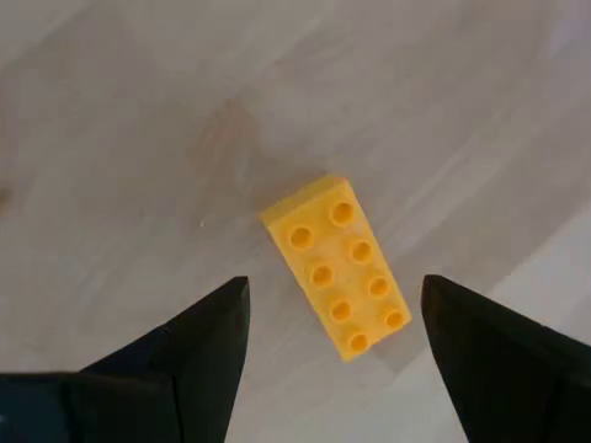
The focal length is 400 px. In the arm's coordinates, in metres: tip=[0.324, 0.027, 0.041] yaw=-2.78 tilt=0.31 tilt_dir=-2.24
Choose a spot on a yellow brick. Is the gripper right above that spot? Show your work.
Yellow brick: at (339, 266)
Spot straight below the gripper: (305, 264)
Gap right in the picture ~ 0.012 m
Gap up in the picture ~ -0.001 m
Picture right, in the arm's axes = (cos(yaw), sin(yaw)) = (cos(-2.78), sin(-2.78)) = (-0.935, -0.354)
Picture up, in the arm's axes = (-sin(yaw), cos(yaw)) = (0.354, -0.935)
Move = gap right * picture right + gap up * picture up = 0.012 * (-0.935, -0.354) + (-0.001) * (0.354, -0.935) = (-0.012, -0.003) m
New position = tip + move = (0.324, 0.027) + (-0.012, -0.003) = (0.312, 0.024) m
Length of the move = sqrt((-0.012)**2 + (-0.003)**2) = 0.012 m
Lined up (within 0.02 m)? 0.012 < 0.02, so yes
